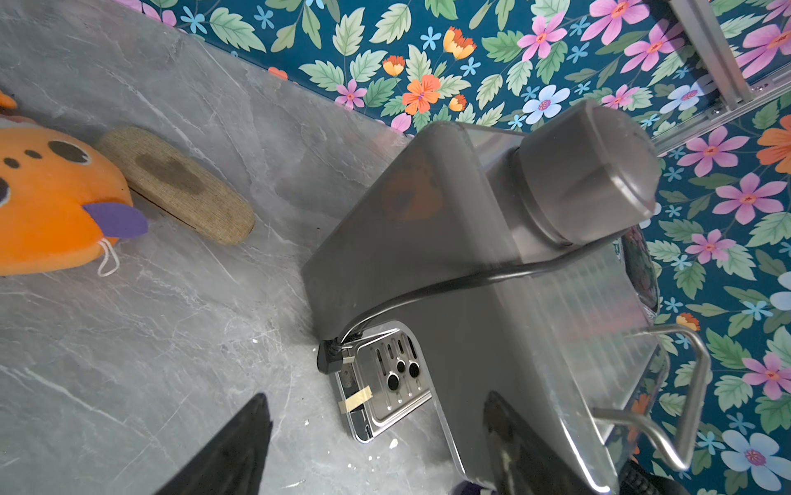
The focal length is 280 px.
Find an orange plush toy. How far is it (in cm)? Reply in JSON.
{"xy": [67, 212], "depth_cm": 19.9}
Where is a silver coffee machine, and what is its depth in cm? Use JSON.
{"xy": [479, 305], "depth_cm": 14.7}
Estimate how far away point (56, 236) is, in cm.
19.8
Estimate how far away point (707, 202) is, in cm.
62.3
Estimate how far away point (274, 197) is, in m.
0.387
